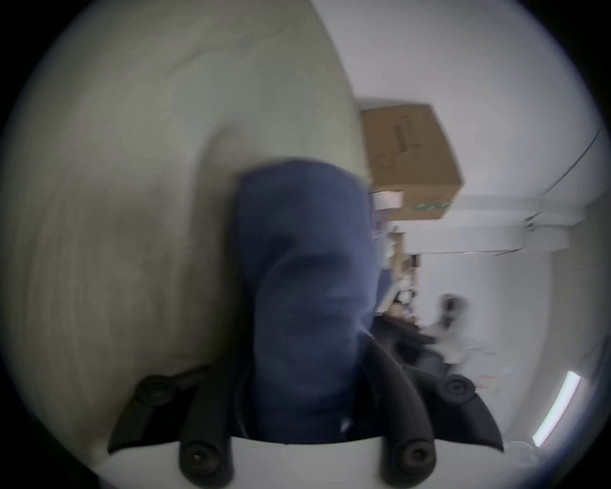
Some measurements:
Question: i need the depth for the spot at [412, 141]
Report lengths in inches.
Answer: roughly 29.6 in

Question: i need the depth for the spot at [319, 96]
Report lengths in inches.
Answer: roughly 7.2 in

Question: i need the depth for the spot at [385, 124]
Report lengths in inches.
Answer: roughly 32.8 in

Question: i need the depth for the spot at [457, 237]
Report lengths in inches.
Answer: roughly 89.8 in

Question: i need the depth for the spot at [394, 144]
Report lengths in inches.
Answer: roughly 31.3 in

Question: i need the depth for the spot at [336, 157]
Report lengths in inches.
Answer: roughly 9.5 in

